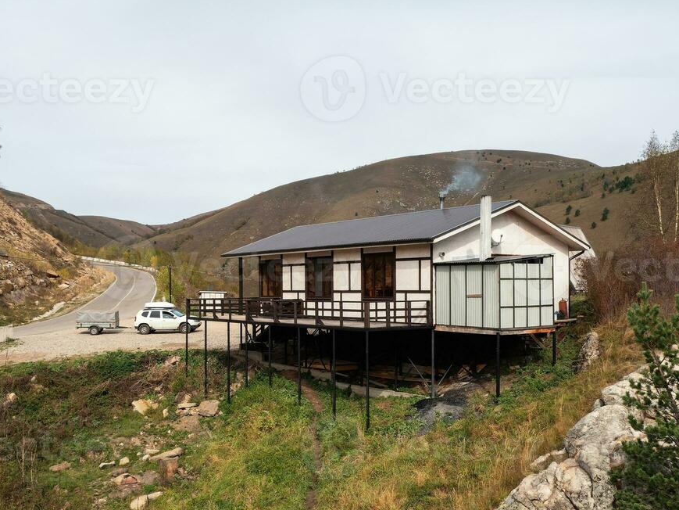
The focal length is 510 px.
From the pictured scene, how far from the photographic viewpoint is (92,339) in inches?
1120

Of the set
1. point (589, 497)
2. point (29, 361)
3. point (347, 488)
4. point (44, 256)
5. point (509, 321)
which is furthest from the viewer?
point (44, 256)

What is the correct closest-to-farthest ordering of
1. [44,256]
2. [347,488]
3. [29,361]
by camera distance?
[347,488], [29,361], [44,256]

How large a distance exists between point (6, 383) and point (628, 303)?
23.9 metres

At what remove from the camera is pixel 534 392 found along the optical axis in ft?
50.2

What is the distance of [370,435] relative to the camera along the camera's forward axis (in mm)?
15321

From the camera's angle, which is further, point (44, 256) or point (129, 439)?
point (44, 256)

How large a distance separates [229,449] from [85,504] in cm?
452

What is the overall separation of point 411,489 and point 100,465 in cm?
1075

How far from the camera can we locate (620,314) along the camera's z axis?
17.4 metres

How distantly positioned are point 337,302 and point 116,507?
10.7 metres

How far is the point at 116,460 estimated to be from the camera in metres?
16.5

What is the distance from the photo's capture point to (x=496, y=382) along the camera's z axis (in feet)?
55.2

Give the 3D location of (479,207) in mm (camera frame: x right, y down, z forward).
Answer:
(5387, -1762, 20009)

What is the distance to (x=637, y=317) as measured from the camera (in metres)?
7.95

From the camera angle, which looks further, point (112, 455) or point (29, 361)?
point (29, 361)

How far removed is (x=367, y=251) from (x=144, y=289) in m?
40.4

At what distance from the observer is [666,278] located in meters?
18.3

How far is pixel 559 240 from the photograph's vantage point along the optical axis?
21544mm

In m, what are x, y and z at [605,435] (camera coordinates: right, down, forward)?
(4.98, 3.39, 9.43)

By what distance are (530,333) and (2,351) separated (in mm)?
24566

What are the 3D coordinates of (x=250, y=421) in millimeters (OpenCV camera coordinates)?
(-3252, 6072, 17943)

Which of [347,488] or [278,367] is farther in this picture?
[278,367]
